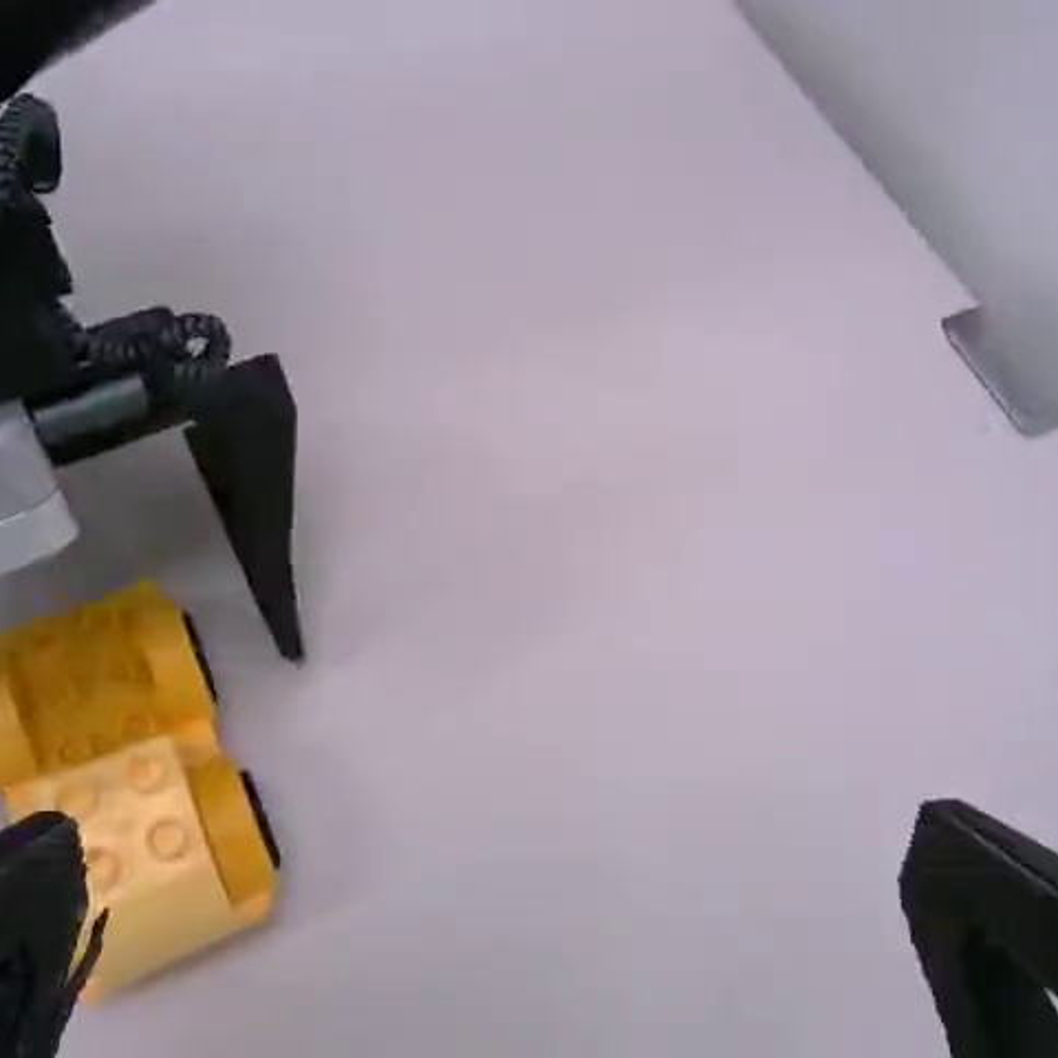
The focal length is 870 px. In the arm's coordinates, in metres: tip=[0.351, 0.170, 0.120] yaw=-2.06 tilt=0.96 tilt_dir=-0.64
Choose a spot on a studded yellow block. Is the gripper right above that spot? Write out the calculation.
Studded yellow block: pixel (87, 710)
Where the gripper would land: (382, 940)
Offset right in the picture ~ -0.082 m
Offset up in the picture ~ 0.052 m
Picture right, in the arm's axes = (cos(yaw), sin(yaw)) = (cos(-2.06), sin(-2.06)) = (-0.470, -0.883)
Picture up, in the arm's axes = (-sin(yaw), cos(yaw)) = (0.883, -0.470)
Move = offset right * picture right + offset up * picture up = -0.082 * (-0.470, -0.883) + 0.052 * (0.883, -0.470) = (0.084, 0.048) m
Goal = tip + move = (0.351, 0.170) + (0.084, 0.048) = (0.435, 0.218) m
Distance to move = sqrt(0.084**2 + 0.048**2) = 0.097 m
Lined up (within 0.02 m)? 0.097 >= 0.02, so no
